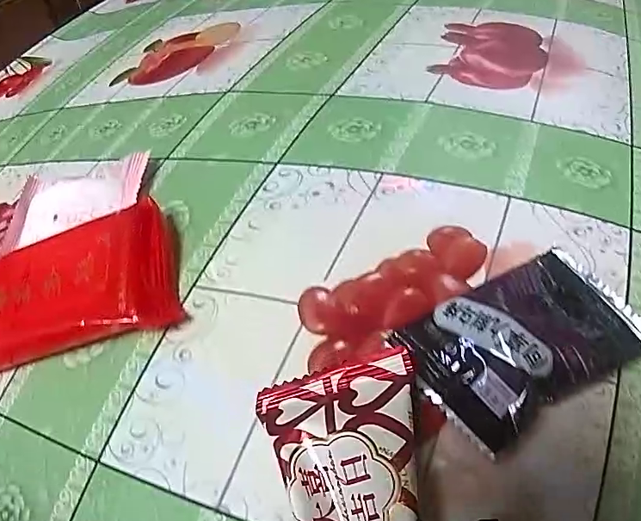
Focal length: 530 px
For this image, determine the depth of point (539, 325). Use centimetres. 12.9 cm.
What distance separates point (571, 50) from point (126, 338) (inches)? 10.7 in.
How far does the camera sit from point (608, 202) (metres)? 0.178 m.
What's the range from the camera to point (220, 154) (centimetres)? 23.6 cm.
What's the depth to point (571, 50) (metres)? 0.266 m.
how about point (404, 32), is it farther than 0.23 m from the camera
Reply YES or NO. YES.
